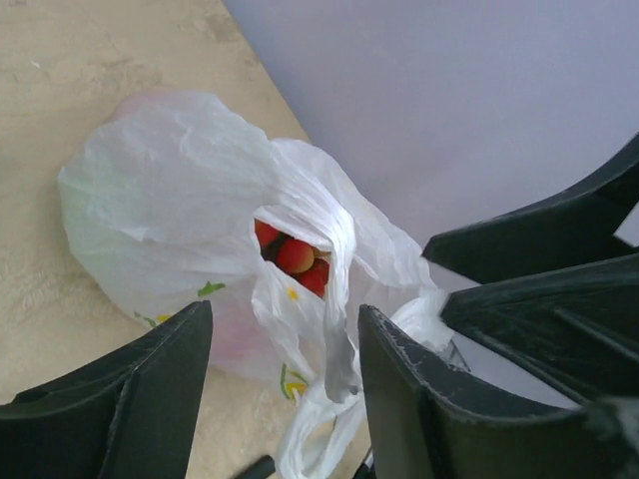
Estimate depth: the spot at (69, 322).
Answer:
14 inches
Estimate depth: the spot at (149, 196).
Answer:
11 inches
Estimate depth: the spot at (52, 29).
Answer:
17 inches
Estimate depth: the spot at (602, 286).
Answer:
6 inches
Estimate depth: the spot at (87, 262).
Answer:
13 inches
